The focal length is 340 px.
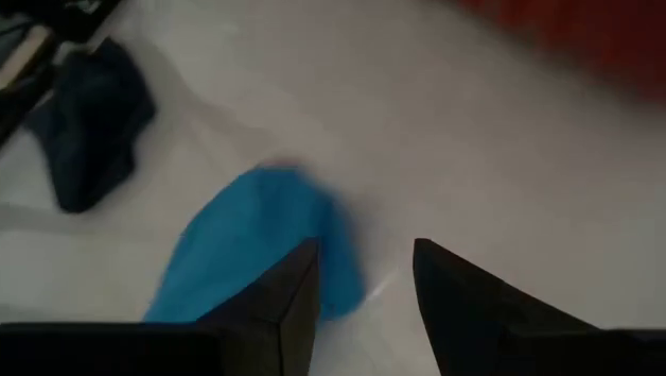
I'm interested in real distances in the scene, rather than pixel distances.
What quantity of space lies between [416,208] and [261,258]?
125 mm

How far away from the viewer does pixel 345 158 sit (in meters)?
0.310

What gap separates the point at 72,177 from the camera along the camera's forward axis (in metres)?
0.398

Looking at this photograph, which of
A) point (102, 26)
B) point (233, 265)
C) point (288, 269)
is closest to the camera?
point (288, 269)

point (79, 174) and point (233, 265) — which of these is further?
point (79, 174)

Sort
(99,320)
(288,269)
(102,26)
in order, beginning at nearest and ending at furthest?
(288,269) → (99,320) → (102,26)

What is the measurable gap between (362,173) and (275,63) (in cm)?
16.7

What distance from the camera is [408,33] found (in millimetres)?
315

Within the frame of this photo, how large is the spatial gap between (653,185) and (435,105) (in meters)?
0.154

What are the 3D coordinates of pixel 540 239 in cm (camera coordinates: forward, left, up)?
(23.3, -14.2, -3.5)

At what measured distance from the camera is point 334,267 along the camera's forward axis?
0.878 ft

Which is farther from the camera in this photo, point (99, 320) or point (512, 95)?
point (99, 320)

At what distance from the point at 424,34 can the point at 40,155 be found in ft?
1.826

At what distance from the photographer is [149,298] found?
35.7 centimetres

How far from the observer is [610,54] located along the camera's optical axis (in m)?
0.243

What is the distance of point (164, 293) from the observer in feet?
0.873

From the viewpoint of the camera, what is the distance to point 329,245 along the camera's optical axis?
0.886 ft

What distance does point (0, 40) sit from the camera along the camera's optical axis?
20.81 inches

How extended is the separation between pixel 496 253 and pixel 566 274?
0.043m

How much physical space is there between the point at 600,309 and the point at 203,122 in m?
0.394

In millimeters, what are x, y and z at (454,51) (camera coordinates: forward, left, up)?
(293, -104, 116)

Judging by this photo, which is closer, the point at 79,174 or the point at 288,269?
the point at 288,269

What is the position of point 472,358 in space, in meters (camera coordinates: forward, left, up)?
(0.068, -0.028, -0.034)
